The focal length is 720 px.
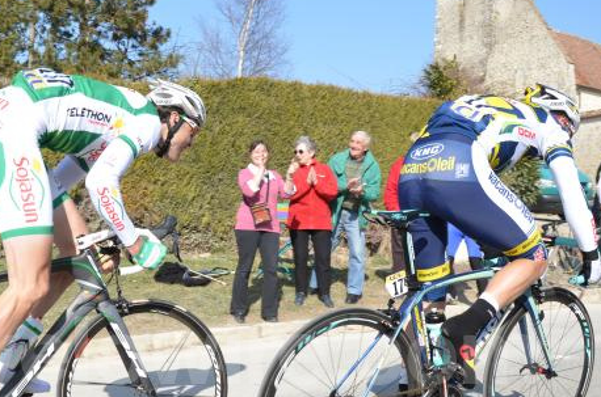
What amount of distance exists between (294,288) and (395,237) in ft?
5.05

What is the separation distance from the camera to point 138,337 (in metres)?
3.60

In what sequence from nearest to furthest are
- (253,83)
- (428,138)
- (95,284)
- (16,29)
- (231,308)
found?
(95,284) → (428,138) → (231,308) → (253,83) → (16,29)

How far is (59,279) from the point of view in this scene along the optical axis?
3.55 metres

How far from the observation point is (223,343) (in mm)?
7316

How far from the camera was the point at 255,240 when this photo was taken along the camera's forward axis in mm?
8253

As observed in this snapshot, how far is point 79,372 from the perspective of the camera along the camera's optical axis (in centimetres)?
362

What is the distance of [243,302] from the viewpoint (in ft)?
26.4

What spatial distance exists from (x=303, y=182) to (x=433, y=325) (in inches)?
198

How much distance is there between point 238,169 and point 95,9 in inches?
680

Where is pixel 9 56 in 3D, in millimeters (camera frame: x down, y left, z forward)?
(-4912, 10008, 24041)

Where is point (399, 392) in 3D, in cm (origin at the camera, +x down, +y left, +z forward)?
(99, -50, 373)

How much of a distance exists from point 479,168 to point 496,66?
4935 cm

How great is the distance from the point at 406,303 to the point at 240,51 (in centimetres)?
3065

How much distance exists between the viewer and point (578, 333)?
15.1ft

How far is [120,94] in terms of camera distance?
3.61 meters

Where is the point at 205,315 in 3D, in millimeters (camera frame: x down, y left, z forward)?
(1342, 1092, 8177)

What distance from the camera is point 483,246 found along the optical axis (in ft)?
14.1

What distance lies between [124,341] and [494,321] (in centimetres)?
202

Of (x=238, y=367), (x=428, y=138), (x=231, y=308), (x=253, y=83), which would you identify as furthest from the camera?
(x=253, y=83)

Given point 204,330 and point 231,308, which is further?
point 231,308

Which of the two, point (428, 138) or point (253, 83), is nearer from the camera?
point (428, 138)
